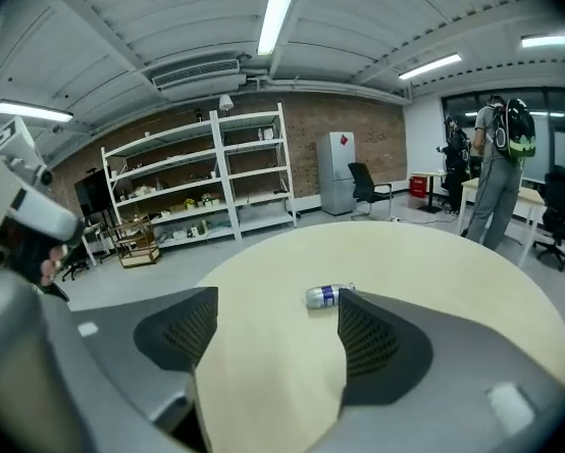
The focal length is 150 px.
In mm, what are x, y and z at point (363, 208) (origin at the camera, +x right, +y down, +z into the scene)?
(1704, -355, 3031)

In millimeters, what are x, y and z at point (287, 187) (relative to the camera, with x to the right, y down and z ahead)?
(91, -756, 2905)

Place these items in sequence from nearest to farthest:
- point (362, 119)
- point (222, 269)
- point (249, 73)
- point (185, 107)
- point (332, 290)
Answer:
point (332, 290), point (222, 269), point (249, 73), point (185, 107), point (362, 119)

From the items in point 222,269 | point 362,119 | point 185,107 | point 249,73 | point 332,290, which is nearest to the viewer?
point 332,290

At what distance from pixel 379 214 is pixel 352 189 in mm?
705

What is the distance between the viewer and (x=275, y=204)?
9.969 ft

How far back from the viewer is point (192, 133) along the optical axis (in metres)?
1.977

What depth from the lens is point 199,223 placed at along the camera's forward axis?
268.4cm

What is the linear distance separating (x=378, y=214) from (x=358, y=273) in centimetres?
275.3

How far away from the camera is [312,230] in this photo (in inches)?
27.04

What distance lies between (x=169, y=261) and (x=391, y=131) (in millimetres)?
5632

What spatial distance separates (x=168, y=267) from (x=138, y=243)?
0.899 m

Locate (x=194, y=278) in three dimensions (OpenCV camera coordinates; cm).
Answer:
(-103.2, 62.5, 163.4)

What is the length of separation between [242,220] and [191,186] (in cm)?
108.8

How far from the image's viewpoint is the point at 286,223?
9.388ft

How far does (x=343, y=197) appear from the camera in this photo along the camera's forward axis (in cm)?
276.1

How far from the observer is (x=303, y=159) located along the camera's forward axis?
292.9 cm

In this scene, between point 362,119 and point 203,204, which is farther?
point 362,119

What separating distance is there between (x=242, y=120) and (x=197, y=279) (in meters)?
2.282

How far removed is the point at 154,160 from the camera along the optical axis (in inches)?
85.00

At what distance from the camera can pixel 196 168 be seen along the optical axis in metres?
2.404

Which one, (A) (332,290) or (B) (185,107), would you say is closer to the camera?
(A) (332,290)

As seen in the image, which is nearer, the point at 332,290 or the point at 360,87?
the point at 332,290
